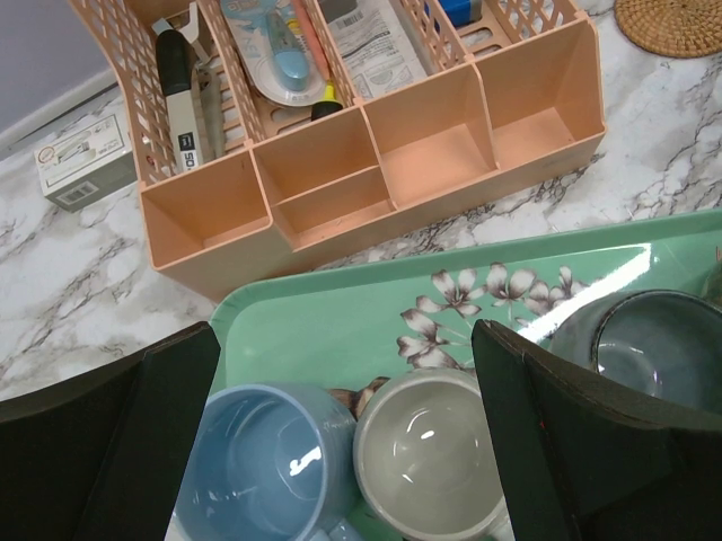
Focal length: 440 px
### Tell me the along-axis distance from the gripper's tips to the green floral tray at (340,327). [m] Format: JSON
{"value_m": 0.104}

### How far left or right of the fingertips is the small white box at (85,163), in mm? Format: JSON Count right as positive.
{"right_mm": -237}

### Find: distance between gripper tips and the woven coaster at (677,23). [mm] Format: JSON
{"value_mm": 428}

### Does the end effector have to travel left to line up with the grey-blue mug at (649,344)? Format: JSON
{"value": false}

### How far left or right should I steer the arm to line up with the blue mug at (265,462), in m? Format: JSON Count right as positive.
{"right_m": -0.063}

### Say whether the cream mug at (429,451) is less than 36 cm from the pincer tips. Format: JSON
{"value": true}

